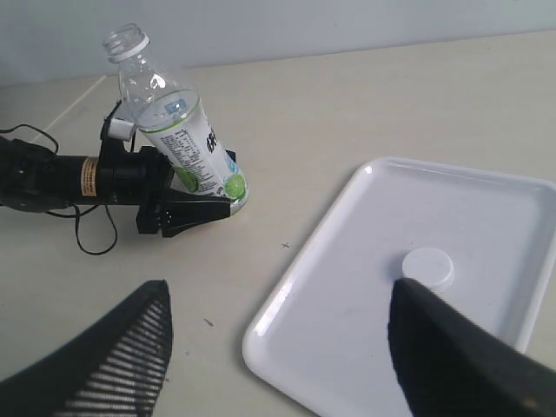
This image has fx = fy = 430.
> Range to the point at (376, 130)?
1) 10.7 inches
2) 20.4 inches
2
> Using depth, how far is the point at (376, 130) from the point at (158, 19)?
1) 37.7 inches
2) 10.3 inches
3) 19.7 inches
3
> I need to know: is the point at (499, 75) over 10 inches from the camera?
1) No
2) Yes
2
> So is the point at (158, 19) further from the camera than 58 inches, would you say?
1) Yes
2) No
2
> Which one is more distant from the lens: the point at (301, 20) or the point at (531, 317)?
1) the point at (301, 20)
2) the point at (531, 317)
1
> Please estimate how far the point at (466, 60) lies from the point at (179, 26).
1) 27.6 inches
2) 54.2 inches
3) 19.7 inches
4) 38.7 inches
3
